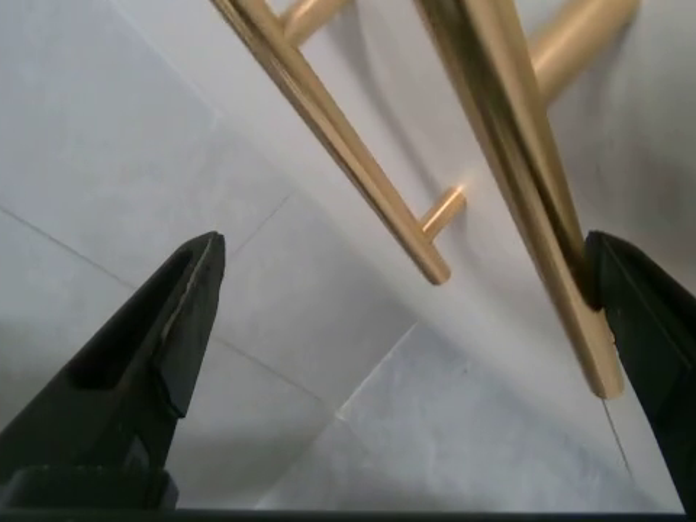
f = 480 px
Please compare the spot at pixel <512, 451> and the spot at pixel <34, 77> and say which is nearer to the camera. spot at pixel <34, 77>
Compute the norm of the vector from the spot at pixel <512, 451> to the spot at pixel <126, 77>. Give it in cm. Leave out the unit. 67.5
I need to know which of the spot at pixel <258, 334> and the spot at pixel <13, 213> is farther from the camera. spot at pixel <258, 334>
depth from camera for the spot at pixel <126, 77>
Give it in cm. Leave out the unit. 49.1
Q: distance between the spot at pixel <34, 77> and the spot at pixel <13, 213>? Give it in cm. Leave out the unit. 13.8
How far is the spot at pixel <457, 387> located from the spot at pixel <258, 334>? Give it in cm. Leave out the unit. 33.1
